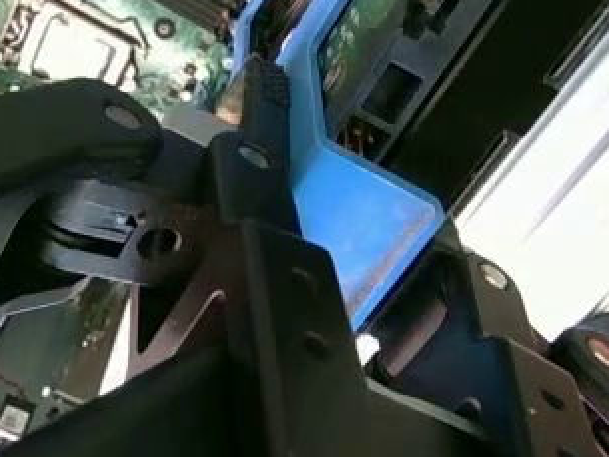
The camera's distance to the surface at (434,172) comes out to 138 mm.
The depth of the surface at (272,224) is 102 mm.
The picture puts the surface at (496,418) at a depth of 94 mm.
The surface at (362,448) appears at a camera distance of 73 mm.
